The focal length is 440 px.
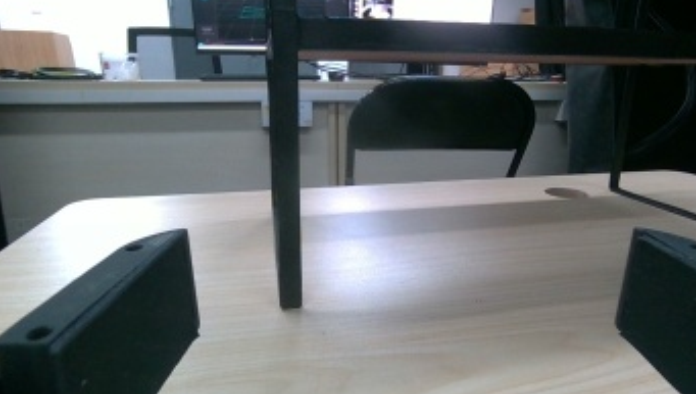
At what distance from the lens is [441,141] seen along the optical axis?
107.6 centimetres

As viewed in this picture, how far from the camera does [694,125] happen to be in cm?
134.2

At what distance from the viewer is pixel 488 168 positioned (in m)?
1.741

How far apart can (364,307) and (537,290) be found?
127 mm

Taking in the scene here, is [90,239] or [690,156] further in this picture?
[690,156]

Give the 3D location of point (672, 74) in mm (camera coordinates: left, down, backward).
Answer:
(-1022, -385, -1370)

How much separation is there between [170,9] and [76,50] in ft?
2.582

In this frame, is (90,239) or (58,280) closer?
(58,280)

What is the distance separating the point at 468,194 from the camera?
56.3 centimetres

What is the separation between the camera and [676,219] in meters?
0.463

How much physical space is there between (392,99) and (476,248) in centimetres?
67.2

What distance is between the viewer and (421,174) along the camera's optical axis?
5.535 feet

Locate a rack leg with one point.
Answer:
(282,174)

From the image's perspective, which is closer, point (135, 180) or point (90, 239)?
point (90, 239)

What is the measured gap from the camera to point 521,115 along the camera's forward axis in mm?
1070

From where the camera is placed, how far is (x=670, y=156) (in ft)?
4.601

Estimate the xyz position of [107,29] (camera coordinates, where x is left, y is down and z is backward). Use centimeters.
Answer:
(178.9, -124.2, -340.3)

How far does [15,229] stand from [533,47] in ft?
5.486
